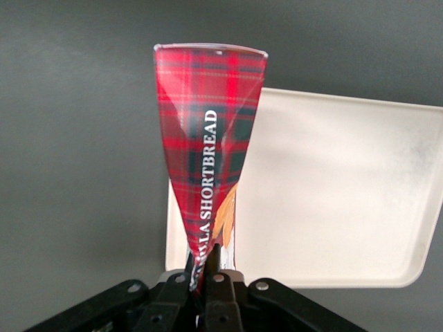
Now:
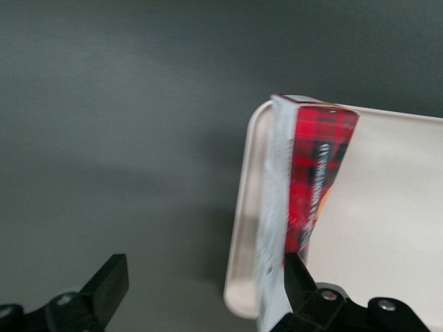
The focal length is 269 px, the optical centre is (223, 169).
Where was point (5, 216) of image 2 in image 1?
out of view
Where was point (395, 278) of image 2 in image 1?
[316, 238]
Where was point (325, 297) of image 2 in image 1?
on the gripper
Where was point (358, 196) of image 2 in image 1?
[276, 166]
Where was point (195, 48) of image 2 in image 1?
[120, 40]
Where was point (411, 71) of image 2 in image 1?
[307, 57]
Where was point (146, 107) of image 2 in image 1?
[78, 94]
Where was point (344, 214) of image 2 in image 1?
[266, 183]
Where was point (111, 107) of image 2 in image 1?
[44, 95]
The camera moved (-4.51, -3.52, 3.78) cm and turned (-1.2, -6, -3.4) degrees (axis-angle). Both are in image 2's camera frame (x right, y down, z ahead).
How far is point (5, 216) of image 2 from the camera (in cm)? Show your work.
Same point in image 1: out of view, so can't triangulate
Depth by eye ≈ 30.1 cm
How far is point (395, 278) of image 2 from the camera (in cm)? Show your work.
Same point in image 1: (316, 238)
Lens distortion: small
Without the rotation = (316, 238) rotated by (1.2, 6, 3.4) degrees = (344, 241)
Disparity in x = 344 - 395 = -51 px
Pixels from centre = 344 - 223 = 121 px
Depth = (focal length * move right - pixels from centre * move ahead) / disparity = (269 * (-4.51) - 121 * 3.78) / (-51) = (-1213.19 - 457.38) / (-51) = -1670.57 / (-51) = 32.8 cm
